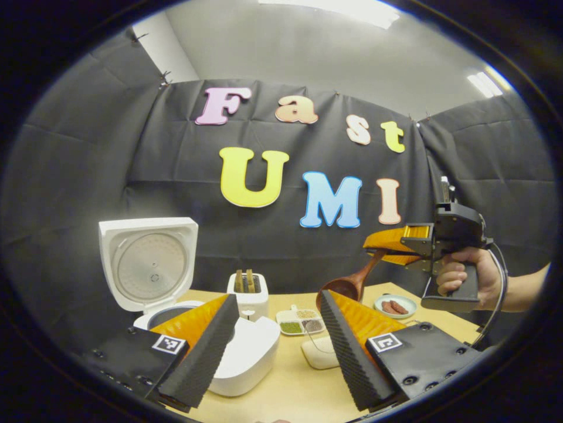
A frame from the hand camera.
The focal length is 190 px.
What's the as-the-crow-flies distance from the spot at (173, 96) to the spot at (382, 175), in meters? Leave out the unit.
1.432
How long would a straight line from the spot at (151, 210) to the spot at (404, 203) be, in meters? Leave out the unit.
1.511
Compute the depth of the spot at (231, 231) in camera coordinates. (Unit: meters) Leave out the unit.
0.890
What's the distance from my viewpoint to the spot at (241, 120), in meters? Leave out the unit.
0.906
